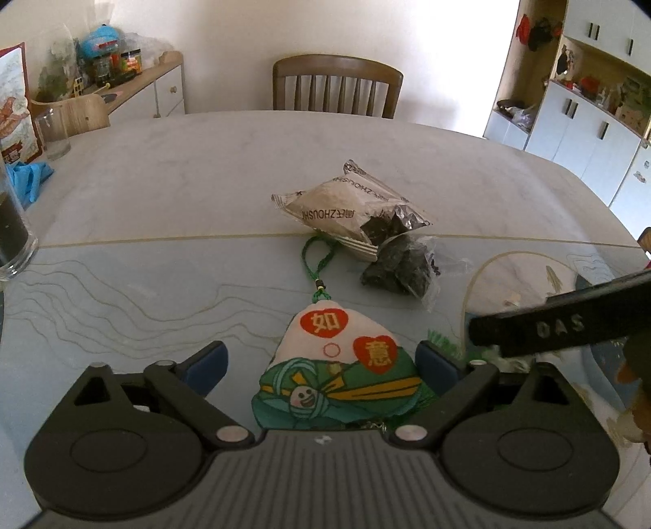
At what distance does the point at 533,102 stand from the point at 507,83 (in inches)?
12.60

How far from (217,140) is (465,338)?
0.36 m

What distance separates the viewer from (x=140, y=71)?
2.062ft

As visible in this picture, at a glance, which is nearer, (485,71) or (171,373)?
(171,373)

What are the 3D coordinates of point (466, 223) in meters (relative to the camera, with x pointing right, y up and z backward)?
(0.145, 0.049, -0.283)

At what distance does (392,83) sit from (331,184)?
3.061ft

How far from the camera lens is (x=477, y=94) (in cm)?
103.9

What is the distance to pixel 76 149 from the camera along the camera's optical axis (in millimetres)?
342

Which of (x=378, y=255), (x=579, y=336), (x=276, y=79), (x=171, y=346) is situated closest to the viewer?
(x=579, y=336)

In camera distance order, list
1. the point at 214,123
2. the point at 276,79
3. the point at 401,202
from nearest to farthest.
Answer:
the point at 401,202
the point at 214,123
the point at 276,79

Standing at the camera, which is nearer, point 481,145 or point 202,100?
point 481,145

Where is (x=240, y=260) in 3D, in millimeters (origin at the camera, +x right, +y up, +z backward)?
(-61, 8, -218)

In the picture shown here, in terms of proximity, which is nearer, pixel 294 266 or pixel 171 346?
pixel 171 346

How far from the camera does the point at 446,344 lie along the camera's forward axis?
185 mm

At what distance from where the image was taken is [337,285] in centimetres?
21.1

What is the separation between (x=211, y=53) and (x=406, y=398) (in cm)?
115.1

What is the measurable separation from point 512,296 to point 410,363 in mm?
142

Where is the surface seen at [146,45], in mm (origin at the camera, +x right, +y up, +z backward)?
(-569, 727, -652)

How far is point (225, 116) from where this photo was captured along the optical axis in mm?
415

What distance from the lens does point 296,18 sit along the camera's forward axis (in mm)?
773

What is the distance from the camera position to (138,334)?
16.5 cm

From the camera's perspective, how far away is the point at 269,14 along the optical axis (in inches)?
29.38

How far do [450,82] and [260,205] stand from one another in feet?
3.87
